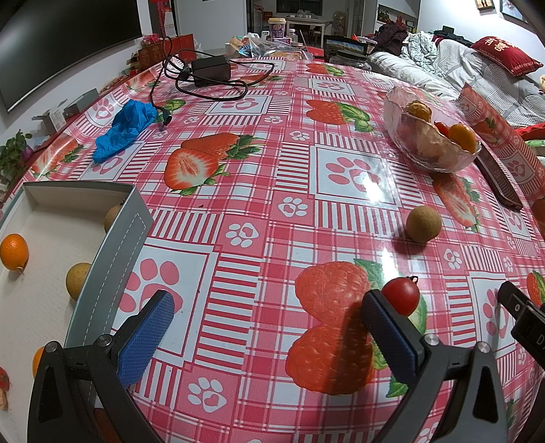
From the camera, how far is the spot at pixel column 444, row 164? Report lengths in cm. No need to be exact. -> 16
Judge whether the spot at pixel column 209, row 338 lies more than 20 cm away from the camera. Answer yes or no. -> no
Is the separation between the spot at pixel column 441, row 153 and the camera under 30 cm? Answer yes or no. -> yes
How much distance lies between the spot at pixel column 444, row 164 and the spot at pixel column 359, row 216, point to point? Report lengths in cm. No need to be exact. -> 12
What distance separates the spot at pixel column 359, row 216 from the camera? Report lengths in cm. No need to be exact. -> 15
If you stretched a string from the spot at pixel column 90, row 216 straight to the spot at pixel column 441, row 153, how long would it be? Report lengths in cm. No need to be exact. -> 31
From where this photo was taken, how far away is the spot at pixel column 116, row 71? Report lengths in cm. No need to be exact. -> 150
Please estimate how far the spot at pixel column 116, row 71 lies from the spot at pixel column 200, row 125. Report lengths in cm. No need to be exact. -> 250
